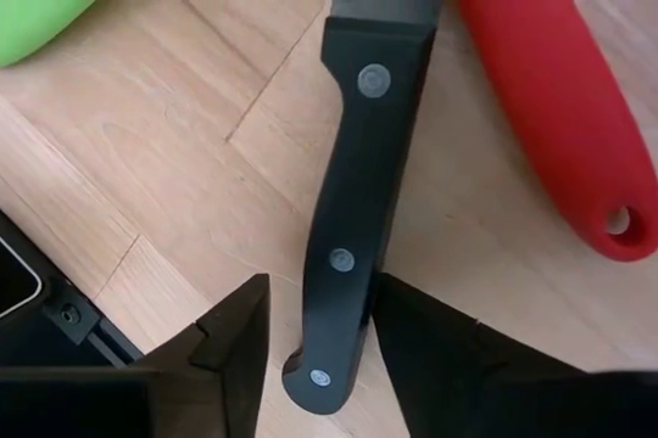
If the black-handled knife at column 380, row 31 is dragged toward the green spatula at column 20, row 23, which side of the black-handled knife at column 380, row 31 leads, right or left?
Answer: left
In Hebrew reading order, which of the black-handled knife at column 380, row 31 or the green spatula at column 20, row 23 would be read last?
Answer: the green spatula
